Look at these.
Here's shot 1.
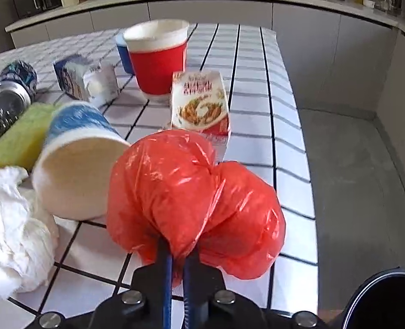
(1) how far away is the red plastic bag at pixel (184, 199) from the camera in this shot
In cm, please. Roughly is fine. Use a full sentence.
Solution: The distance between the lens and the red plastic bag at pixel (184, 199) is 11 centimetres.
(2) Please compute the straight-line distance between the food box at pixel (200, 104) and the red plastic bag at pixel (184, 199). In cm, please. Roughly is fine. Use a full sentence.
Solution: From the food box at pixel (200, 104) to the red plastic bag at pixel (184, 199) it is 13 centimetres.
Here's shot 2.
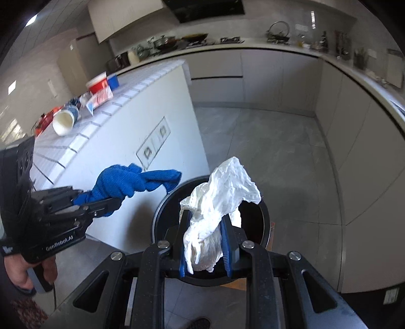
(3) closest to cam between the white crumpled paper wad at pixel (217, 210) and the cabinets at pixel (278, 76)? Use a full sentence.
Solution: For the white crumpled paper wad at pixel (217, 210) versus the cabinets at pixel (278, 76), closer to the camera is the white crumpled paper wad.
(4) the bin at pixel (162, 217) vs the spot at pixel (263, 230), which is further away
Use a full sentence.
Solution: Measured from the camera, the farther of the bin at pixel (162, 217) and the spot at pixel (263, 230) is the bin at pixel (162, 217).
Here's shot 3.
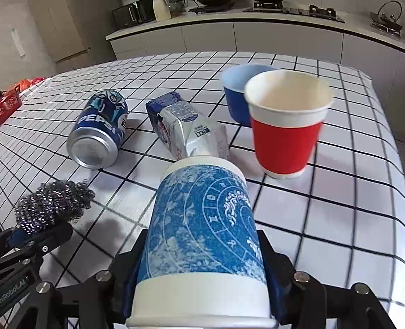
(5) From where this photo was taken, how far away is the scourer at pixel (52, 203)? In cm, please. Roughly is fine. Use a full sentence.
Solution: Seen from the camera, the scourer at pixel (52, 203) lies at a depth of 15 centimetres.
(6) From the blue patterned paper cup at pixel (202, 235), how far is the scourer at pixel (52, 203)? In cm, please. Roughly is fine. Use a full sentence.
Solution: In the real scene, the blue patterned paper cup at pixel (202, 235) and the scourer at pixel (52, 203) are separated by 15 centimetres, point to point.
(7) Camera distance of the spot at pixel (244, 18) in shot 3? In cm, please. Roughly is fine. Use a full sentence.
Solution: The distance from the camera to the spot at pixel (244, 18) in shot 3 comes out to 125 centimetres.
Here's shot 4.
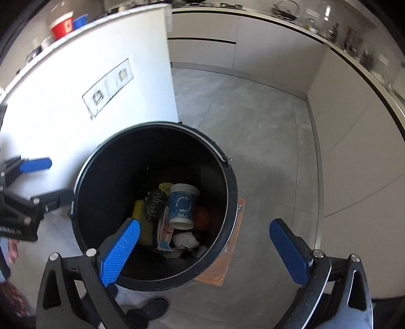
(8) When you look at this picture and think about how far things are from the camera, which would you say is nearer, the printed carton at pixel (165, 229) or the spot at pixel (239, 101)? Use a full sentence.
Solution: Checking the printed carton at pixel (165, 229) against the spot at pixel (239, 101), the one with less depth is the printed carton at pixel (165, 229).
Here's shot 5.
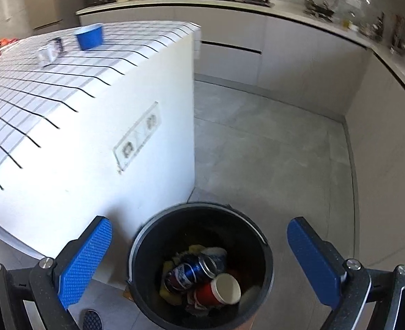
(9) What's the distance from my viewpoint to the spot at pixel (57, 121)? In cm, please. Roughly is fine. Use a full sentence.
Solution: The z-distance from the camera to the spot at pixel (57, 121) is 24 centimetres.
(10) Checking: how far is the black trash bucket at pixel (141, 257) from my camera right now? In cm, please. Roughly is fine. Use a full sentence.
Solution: The estimated depth of the black trash bucket at pixel (141, 257) from the camera is 34 centimetres.
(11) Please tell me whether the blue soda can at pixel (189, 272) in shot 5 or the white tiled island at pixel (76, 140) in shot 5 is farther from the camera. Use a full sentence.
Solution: In terms of distance to the camera, between the blue soda can at pixel (189, 272) in shot 5 and the white tiled island at pixel (76, 140) in shot 5 the larger belongs to the blue soda can.
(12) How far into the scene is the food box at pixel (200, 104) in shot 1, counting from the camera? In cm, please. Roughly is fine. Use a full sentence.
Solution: The distance from the camera to the food box at pixel (200, 104) in shot 1 is 23 centimetres.
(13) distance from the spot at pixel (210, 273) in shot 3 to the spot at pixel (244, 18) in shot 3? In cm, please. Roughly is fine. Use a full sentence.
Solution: Measured point to point, the spot at pixel (210, 273) in shot 3 and the spot at pixel (244, 18) in shot 3 are 163 centimetres apart.
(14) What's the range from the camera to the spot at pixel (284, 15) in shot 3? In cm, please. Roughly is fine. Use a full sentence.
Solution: The estimated depth of the spot at pixel (284, 15) in shot 3 from the camera is 111 centimetres.
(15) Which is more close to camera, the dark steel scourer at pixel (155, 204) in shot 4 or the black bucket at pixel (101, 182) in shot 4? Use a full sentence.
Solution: In the comparison between the dark steel scourer at pixel (155, 204) in shot 4 and the black bucket at pixel (101, 182) in shot 4, the closer to the camera is the black bucket.
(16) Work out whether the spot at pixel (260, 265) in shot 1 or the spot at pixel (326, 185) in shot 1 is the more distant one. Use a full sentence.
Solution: Ranking the spot at pixel (260, 265) in shot 1 and the spot at pixel (326, 185) in shot 1 by depth, the farther comes out as the spot at pixel (326, 185) in shot 1.
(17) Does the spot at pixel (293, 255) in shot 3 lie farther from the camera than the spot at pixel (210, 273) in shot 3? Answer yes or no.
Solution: yes
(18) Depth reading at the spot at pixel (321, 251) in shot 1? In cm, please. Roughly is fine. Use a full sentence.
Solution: The spot at pixel (321, 251) in shot 1 appears at a camera distance of 104 centimetres.
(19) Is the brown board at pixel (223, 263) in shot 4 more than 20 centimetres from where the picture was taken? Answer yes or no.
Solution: yes
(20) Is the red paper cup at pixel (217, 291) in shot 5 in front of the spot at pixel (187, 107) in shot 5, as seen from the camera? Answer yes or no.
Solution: yes
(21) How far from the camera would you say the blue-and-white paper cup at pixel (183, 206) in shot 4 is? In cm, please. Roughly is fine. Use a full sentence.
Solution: The camera is separated from the blue-and-white paper cup at pixel (183, 206) in shot 4 by 32 centimetres.
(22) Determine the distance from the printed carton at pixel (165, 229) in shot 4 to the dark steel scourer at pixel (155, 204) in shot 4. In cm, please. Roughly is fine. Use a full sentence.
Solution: A straight line from the printed carton at pixel (165, 229) in shot 4 to the dark steel scourer at pixel (155, 204) in shot 4 would be 6 centimetres long.
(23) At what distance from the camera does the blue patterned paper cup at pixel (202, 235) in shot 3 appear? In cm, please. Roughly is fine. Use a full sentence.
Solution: The camera is separated from the blue patterned paper cup at pixel (202, 235) in shot 3 by 8 centimetres.
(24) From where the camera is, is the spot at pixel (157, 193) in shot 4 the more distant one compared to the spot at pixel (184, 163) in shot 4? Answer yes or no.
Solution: yes
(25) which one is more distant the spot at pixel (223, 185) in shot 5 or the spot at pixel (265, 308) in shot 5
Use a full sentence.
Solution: Depth comparison of the spot at pixel (223, 185) in shot 5 and the spot at pixel (265, 308) in shot 5: the farther is the spot at pixel (223, 185) in shot 5.
